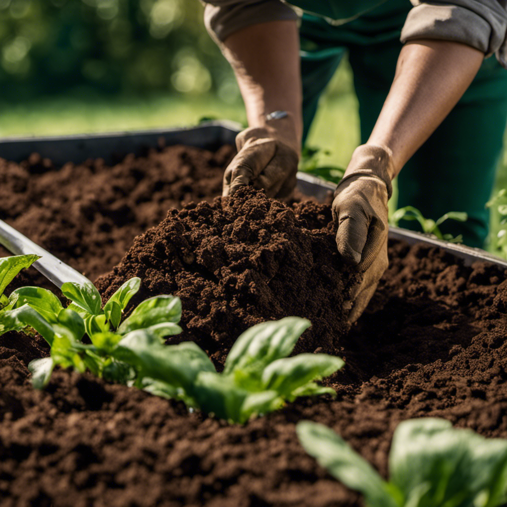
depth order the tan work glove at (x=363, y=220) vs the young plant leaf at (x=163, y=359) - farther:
the tan work glove
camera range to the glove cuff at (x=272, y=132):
1076 mm
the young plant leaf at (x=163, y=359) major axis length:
83 mm
